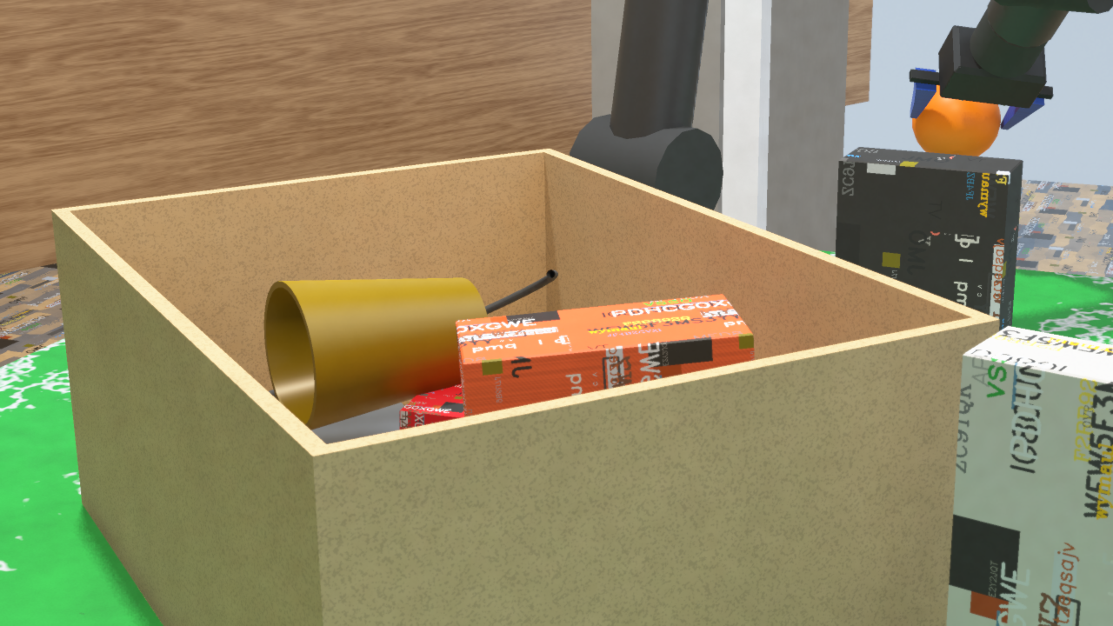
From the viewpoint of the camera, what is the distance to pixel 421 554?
0.605 meters

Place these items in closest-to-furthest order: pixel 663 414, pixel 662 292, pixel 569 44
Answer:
pixel 663 414, pixel 662 292, pixel 569 44

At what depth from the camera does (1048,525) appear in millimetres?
623

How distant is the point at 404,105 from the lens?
493.2 centimetres

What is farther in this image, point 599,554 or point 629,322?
point 629,322

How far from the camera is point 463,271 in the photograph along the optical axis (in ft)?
3.382

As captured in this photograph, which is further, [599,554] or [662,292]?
[662,292]

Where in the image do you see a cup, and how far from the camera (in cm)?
(363, 342), 80.0 cm

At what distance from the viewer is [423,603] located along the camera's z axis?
0.611 m

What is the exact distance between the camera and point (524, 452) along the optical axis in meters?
0.614

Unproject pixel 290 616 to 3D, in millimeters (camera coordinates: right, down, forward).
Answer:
(-97, 111, 627)

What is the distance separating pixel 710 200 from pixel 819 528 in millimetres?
468

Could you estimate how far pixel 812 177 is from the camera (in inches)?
106.28

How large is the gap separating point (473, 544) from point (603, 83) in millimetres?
1698

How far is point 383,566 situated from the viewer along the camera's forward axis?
59.9 centimetres

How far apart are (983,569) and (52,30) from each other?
3.887 meters

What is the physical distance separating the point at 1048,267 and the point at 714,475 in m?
3.696

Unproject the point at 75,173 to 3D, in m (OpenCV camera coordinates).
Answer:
(-1.211, -0.351, 4.308)
